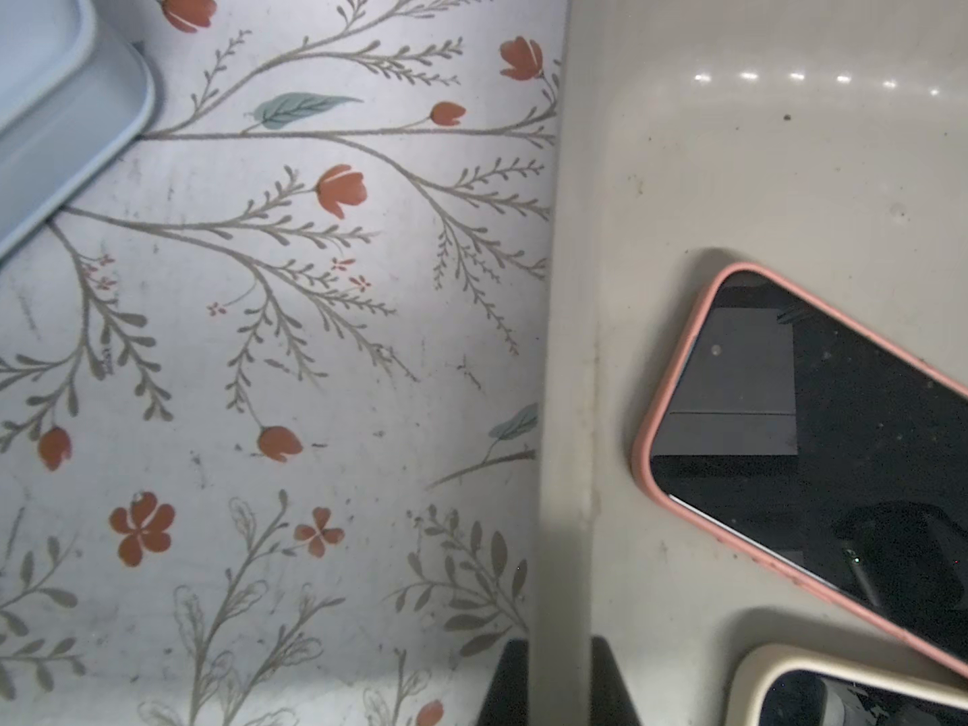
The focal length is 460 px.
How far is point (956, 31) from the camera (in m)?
0.136
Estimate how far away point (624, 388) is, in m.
0.131
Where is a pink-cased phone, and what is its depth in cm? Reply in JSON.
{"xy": [831, 594], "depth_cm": 12.1}
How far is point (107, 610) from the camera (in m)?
0.119
